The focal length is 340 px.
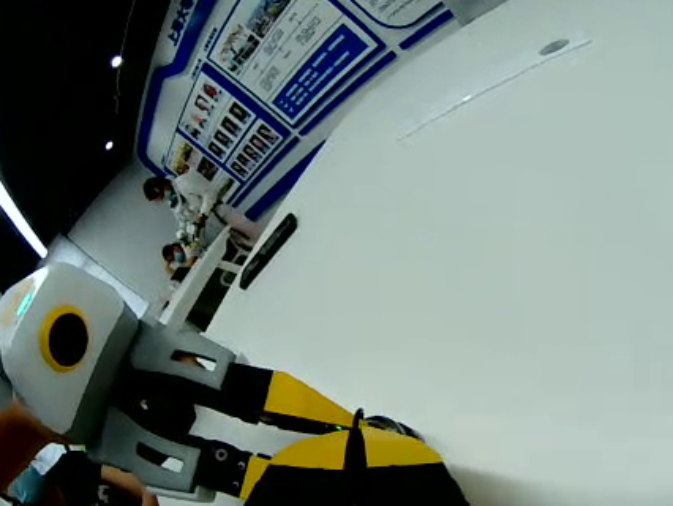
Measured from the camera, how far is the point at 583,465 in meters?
0.07

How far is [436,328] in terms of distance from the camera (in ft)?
0.56

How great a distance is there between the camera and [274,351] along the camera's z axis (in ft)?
1.05

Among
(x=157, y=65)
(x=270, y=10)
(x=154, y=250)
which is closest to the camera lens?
(x=270, y=10)

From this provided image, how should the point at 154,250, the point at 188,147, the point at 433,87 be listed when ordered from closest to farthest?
the point at 433,87
the point at 188,147
the point at 154,250

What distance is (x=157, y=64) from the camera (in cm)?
249.4

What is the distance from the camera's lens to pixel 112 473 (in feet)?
1.92

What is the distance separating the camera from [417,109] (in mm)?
471

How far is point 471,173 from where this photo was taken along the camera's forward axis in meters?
0.24

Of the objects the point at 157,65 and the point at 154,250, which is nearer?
the point at 157,65

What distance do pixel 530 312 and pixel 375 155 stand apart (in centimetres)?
39.2

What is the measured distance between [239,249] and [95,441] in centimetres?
211.9

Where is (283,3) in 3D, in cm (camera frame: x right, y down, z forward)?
(-38.0, -168.1, 178.2)

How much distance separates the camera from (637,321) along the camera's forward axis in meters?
0.08

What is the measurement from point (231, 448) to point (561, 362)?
0.14m

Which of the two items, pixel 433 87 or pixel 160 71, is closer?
pixel 433 87

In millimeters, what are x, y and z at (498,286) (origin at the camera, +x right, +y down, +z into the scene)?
(82, 17, 155)

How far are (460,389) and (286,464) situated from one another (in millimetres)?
91

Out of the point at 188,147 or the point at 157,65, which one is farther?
the point at 188,147

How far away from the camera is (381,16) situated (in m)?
1.69

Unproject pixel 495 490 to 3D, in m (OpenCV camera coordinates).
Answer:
(0.057, 0.086, 0.089)

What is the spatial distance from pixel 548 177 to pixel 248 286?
51.2 cm

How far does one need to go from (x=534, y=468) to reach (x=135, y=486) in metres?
0.93
